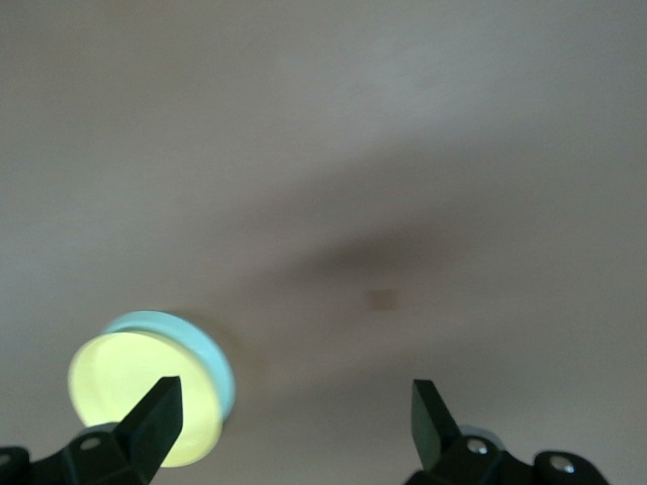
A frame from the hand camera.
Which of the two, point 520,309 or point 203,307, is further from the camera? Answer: point 203,307
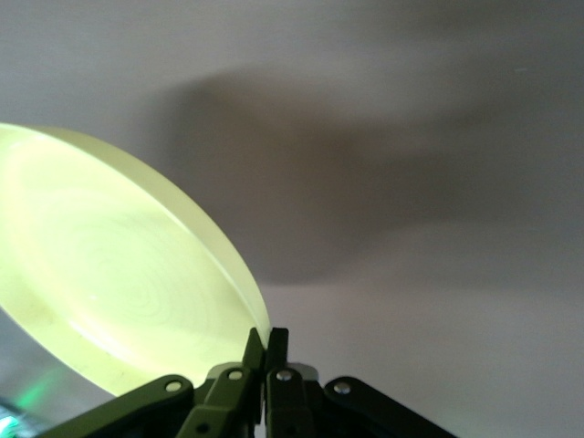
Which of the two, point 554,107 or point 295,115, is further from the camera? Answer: point 295,115
